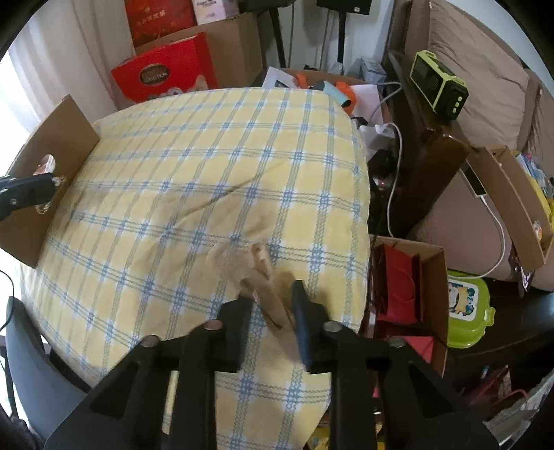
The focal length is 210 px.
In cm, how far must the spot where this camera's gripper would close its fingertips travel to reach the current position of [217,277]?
4.1

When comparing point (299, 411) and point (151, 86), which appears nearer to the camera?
point (299, 411)

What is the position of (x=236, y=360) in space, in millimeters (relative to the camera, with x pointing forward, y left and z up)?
(60, 12, -44)

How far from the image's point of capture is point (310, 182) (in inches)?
6.83

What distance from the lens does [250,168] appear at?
0.18 m

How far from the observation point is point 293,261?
144 millimetres

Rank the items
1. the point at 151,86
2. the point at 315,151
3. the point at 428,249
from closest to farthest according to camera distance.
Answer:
1. the point at 315,151
2. the point at 428,249
3. the point at 151,86

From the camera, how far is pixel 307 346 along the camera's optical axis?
69 millimetres

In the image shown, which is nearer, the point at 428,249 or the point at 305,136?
the point at 305,136

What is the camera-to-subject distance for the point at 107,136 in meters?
0.26

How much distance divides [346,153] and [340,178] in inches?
1.42

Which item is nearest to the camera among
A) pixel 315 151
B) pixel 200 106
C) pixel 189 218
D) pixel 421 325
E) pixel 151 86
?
pixel 189 218

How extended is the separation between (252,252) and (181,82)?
0.62m

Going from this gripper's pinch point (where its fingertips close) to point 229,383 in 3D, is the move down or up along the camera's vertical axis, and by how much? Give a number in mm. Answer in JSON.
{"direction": "down", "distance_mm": 62}

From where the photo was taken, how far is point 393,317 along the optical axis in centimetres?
30.8

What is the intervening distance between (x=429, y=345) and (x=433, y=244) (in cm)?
20.9

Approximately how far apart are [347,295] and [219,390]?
0.11 metres

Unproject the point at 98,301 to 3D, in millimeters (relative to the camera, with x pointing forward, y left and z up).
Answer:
(135, 155, -64)

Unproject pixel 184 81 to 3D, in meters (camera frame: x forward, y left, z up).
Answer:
(0.482, 0.261, 0.440)

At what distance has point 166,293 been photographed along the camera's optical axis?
0.14 meters

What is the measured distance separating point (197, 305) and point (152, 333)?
0.145ft

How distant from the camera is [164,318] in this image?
12.9 cm

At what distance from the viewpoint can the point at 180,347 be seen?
6.2 centimetres

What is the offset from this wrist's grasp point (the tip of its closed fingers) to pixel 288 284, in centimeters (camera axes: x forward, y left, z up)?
(0.8, -1.0, 0.0)

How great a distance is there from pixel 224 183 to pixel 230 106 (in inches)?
5.39

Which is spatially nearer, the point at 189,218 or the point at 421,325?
the point at 189,218

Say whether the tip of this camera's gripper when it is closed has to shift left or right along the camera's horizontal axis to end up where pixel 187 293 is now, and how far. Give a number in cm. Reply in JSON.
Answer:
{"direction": "left", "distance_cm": 6.1}
